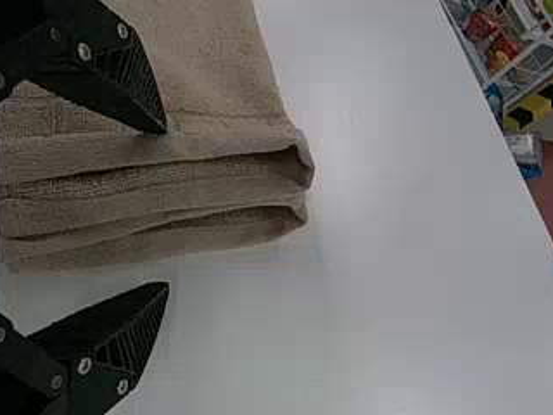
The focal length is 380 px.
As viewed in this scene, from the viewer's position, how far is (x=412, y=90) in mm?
374

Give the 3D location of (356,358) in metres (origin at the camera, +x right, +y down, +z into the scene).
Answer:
(0.049, 0.092, 0.226)

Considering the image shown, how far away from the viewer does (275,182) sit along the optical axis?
9.22 inches

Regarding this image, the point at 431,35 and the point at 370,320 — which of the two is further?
the point at 431,35

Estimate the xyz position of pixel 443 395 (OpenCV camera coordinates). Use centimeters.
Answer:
(11.0, 12.4, 23.8)

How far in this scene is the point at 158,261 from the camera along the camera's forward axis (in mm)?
205

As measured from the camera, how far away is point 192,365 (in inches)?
7.53

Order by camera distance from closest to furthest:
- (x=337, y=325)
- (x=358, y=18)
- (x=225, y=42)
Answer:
(x=337, y=325), (x=225, y=42), (x=358, y=18)

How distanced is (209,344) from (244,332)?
0.77 inches

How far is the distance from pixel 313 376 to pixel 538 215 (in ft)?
1.023

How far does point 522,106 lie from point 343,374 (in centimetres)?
228.6

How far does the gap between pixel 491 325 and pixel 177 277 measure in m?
0.239

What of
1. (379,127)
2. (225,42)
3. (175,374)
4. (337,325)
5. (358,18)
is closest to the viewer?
(175,374)

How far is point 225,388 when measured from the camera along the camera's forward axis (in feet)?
0.630

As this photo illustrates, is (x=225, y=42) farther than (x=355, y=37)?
No

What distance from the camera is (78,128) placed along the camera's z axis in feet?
0.660

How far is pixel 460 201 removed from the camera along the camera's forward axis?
0.329m

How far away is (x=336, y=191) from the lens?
0.907 feet

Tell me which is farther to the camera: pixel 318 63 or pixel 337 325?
pixel 318 63

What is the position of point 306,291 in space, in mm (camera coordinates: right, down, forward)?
(19, 52, 232)

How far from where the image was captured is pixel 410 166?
0.322m

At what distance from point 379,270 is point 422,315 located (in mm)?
44

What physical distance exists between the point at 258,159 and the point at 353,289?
0.344ft
